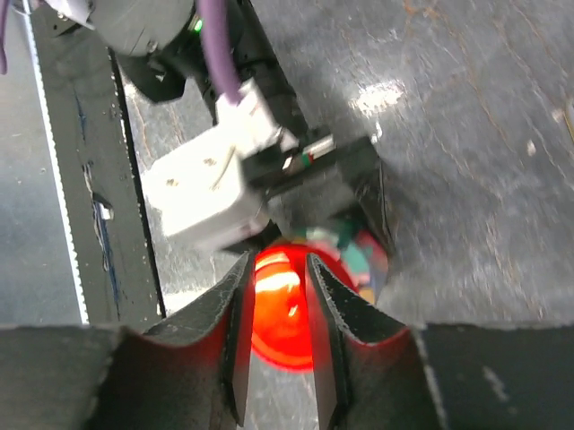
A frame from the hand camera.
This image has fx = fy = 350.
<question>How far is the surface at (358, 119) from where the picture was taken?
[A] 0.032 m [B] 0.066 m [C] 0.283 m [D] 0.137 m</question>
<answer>C</answer>
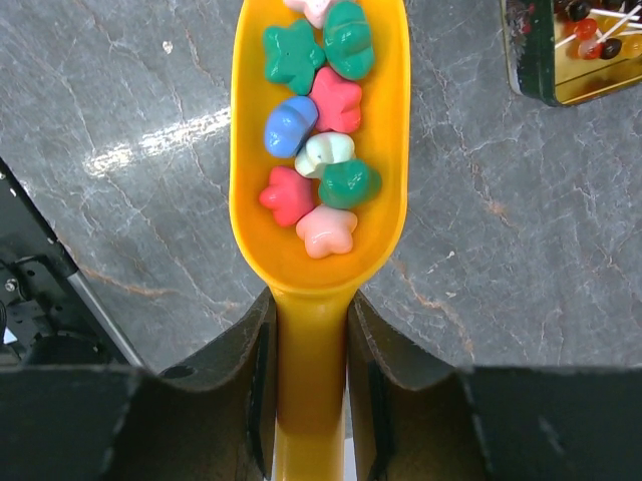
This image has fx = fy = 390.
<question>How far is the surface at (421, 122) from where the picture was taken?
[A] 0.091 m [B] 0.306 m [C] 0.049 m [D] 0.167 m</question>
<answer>B</answer>
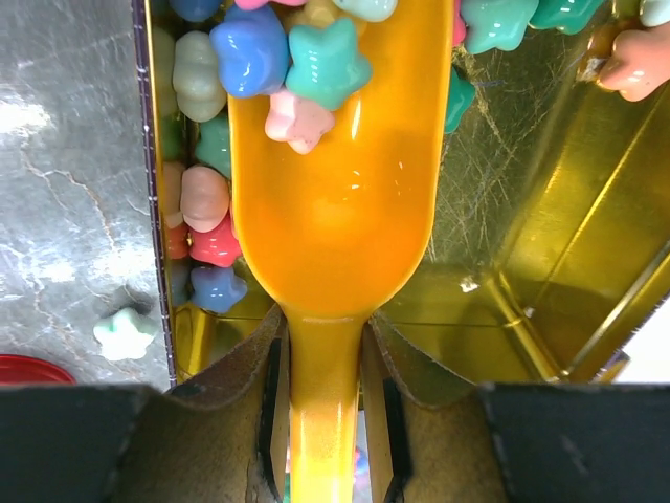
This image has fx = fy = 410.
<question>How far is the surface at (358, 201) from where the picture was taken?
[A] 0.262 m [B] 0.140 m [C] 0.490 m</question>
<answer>B</answer>
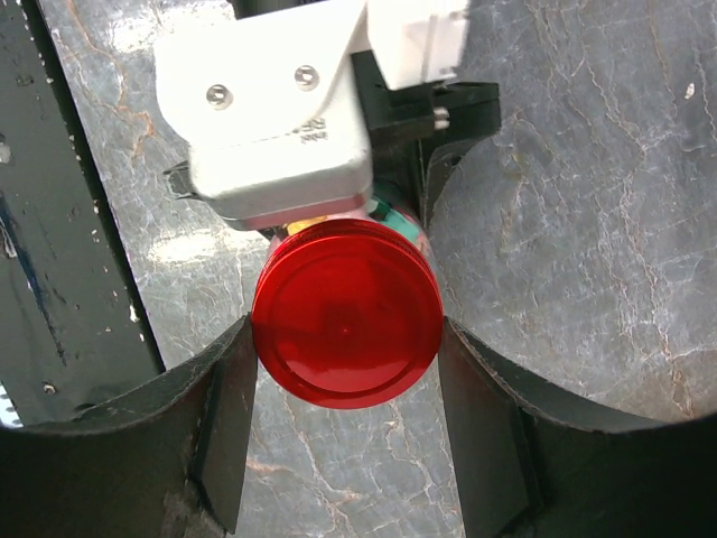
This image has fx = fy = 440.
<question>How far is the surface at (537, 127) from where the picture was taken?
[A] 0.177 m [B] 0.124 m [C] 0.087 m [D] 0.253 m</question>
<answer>D</answer>
